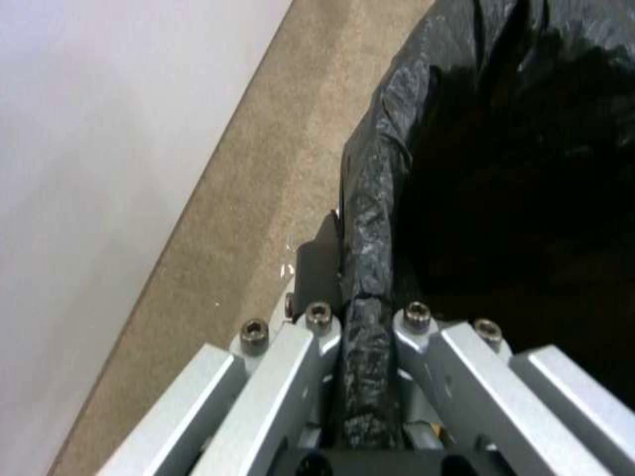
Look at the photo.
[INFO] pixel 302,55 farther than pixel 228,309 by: 26 centimetres
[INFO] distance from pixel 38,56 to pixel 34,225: 11 centimetres
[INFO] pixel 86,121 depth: 32 centimetres
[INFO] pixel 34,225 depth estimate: 29 centimetres
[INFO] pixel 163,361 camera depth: 44 centimetres
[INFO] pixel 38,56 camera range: 26 centimetres
